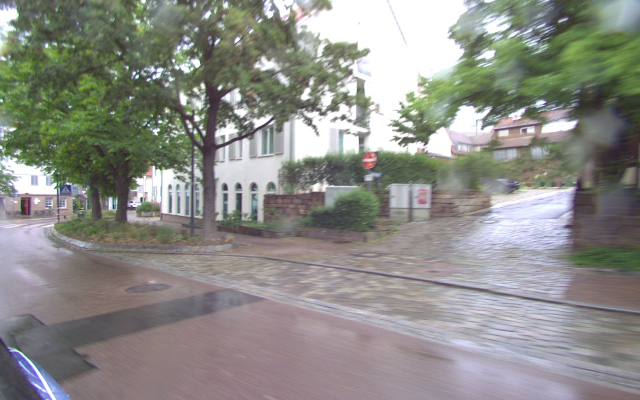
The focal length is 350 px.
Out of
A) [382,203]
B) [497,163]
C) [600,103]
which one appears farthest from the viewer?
[497,163]

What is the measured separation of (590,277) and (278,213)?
37.5 feet

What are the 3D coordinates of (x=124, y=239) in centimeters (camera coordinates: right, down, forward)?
(-696, 136, 1269)

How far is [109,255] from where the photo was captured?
10.6m

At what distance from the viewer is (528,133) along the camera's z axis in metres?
45.5

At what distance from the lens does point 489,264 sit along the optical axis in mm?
7781

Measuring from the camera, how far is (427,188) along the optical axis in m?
14.8

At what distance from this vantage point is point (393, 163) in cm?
1538

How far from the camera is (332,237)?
13364 mm

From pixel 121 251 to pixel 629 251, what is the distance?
44.8 feet

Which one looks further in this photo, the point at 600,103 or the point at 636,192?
the point at 600,103

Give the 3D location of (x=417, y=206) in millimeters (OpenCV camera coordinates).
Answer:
(4040, 270, 14669)

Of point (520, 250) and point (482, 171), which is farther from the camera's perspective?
point (482, 171)

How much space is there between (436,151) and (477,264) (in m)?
37.2

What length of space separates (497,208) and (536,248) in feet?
28.8

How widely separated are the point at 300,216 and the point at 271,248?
496 centimetres

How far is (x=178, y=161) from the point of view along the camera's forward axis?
18.8m

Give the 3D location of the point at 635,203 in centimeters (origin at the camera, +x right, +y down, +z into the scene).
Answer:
(668, 7, 744)

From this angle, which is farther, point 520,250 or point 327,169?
point 327,169

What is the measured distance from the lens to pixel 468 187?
17.3 meters

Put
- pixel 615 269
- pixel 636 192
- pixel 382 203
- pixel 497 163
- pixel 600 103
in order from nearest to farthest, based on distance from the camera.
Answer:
pixel 615 269
pixel 636 192
pixel 600 103
pixel 382 203
pixel 497 163

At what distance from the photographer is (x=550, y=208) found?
50.4 feet

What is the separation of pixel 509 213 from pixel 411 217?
14.0 ft
